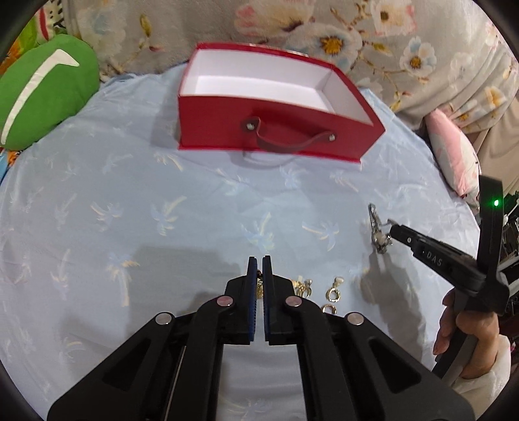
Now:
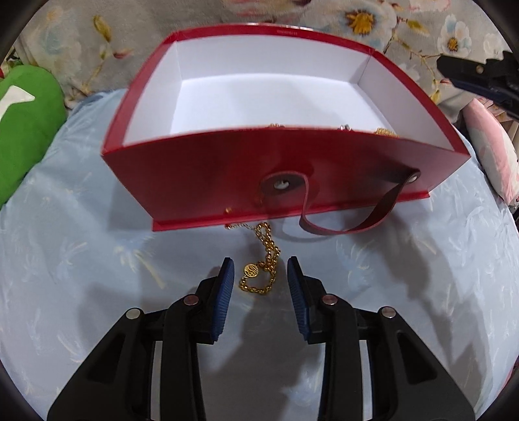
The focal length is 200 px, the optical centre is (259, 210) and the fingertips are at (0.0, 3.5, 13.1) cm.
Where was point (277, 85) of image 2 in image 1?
[262, 86]
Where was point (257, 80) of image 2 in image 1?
[249, 81]
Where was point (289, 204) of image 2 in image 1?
[254, 141]
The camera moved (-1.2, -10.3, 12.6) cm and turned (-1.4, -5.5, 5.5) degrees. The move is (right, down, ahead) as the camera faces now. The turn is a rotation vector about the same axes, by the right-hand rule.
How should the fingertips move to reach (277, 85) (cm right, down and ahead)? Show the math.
Match in image 1: (262, 86)
Lens distortion: too large to triangulate
Depth by eye ≈ 25.4 cm
Right of the camera ≈ 2.7 cm
Down from the camera ≈ -18.6 cm
From the fingertips = (right, down, depth) - fingertips = (2.7, -18.6, 25.4) - (0.0, 3.5, 13.1) = (2.7, -22.1, 12.3) cm
Would closing now pinch that exact spot? no
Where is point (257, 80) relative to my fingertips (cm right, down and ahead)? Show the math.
Match in image 1: (249, 81)
Lens distortion: too large to triangulate
Depth by eye ≈ 25.6 cm
Right of the camera ≈ -0.4 cm
Down from the camera ≈ -19.6 cm
From the fingertips = (right, down, depth) - fingertips = (-0.4, -19.6, 25.6) - (0.0, 3.5, 13.1) = (-0.4, -23.1, 12.5) cm
Would closing now pinch that exact spot? no
